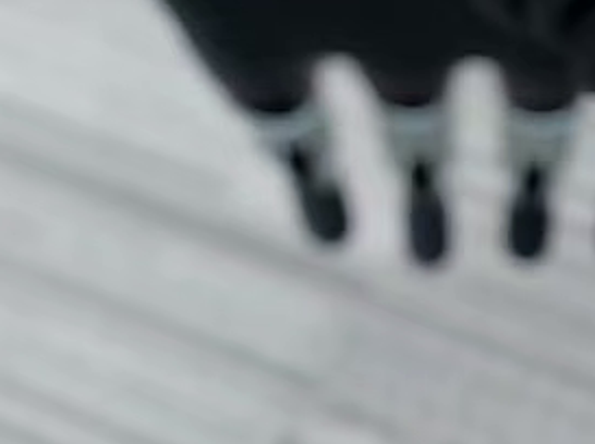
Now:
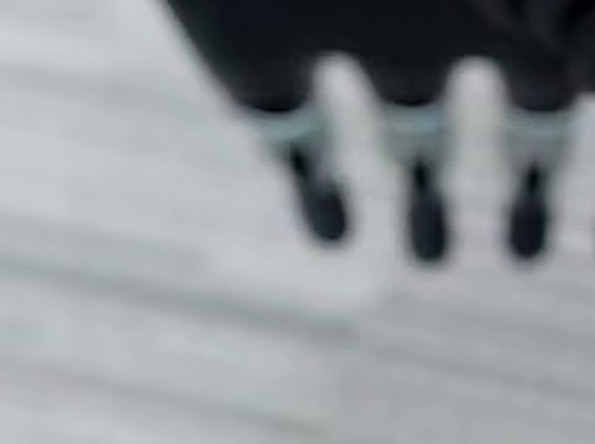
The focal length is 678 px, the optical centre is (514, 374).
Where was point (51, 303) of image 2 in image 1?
[57, 202]
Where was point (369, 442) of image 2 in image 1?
[365, 402]
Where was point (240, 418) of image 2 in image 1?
[232, 354]
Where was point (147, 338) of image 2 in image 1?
[149, 254]
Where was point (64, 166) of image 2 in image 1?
[97, 64]
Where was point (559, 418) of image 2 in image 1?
[575, 410]
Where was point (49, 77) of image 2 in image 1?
out of view
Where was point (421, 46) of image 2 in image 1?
on the gripper
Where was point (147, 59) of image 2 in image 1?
out of view
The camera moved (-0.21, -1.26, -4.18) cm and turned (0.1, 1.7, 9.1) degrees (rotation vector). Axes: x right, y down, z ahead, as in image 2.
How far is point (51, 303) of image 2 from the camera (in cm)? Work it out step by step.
Same point in image 1: (57, 202)
Lens distortion: small
Without the rotation = (57, 202) rotated by (-0.1, -1.7, -9.1) degrees = (5, 277)
Shift in x = 5 - 51 = -46 px
Pixels from centre = 5 - 514 = -509 px
Depth = (focal length * move right - pixels from centre * move ahead) / shift = (678 * (-0.21) - (-509) * (-4.18)) / (-46) = (-142.38 - 2127.62) / (-46) = -2270 / (-46) = 49.3 cm
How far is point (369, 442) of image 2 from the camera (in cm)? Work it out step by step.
Same point in image 1: (365, 402)
Lens distortion: small
Without the rotation = (365, 402) rotated by (-0.1, -1.7, -9.1) degrees = (350, 428)
Shift in x = 350 - 369 = -19 px
Pixels from centre = 350 - 514 = -164 px
Depth = (focal length * move right - pixels from centre * move ahead) / shift = (678 * (-0.21) - (-164) * (-4.18)) / (-19) = (-142.38 - 685.52) / (-19) = -827.9 / (-19) = 43.6 cm
